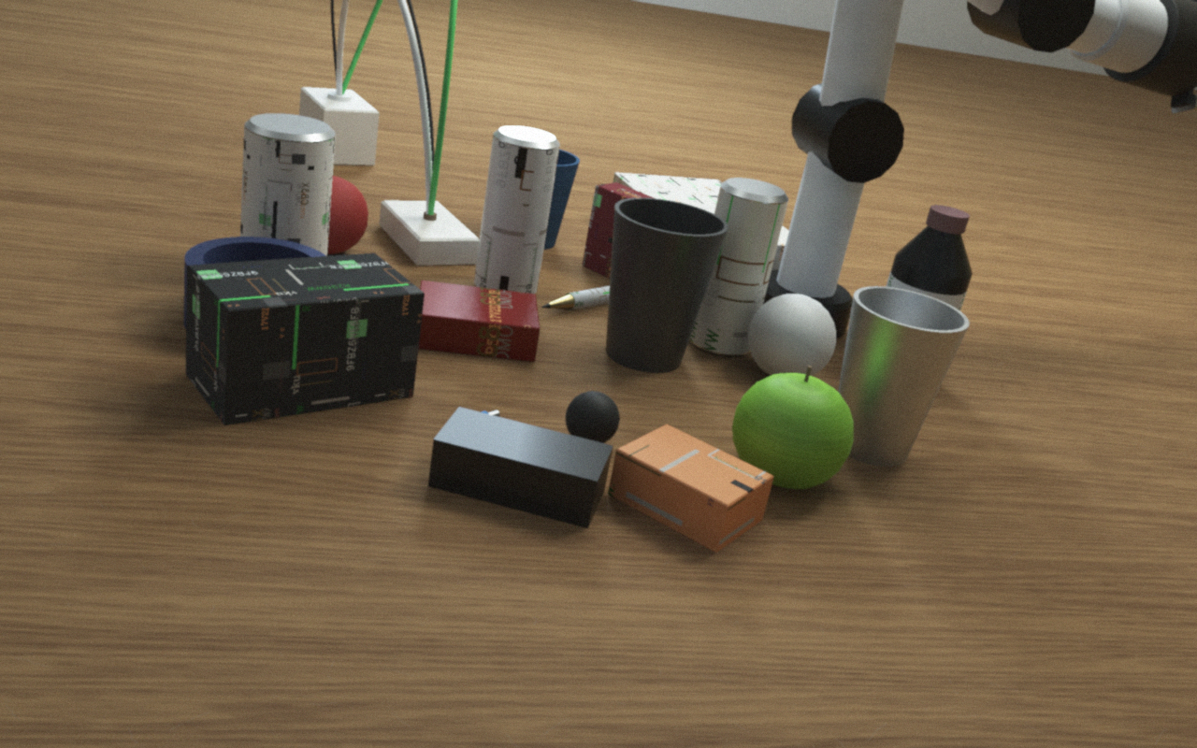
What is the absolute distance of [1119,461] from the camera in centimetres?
84.1

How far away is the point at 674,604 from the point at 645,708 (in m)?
0.084

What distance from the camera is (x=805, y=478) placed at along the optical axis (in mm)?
687

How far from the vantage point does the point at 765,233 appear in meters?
0.849

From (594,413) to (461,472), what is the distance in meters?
0.104

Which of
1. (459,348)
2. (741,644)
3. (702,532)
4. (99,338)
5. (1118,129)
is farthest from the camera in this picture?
(1118,129)

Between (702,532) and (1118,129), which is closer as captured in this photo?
(702,532)

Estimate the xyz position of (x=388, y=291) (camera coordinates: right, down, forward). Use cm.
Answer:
(-13.1, -5.2, 70.3)

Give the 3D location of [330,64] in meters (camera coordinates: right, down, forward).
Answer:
(-0.393, -0.454, 1.650)

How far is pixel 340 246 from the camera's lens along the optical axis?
0.934 metres

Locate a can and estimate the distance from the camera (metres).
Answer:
(287, 179), 0.828 metres

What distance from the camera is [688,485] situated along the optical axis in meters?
0.634

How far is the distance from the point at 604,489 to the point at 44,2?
147.5 cm

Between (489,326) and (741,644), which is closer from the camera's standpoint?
(741,644)

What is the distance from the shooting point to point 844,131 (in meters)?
0.881

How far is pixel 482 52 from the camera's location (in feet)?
6.377

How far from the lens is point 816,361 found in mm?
842

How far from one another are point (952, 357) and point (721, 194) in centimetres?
22.0
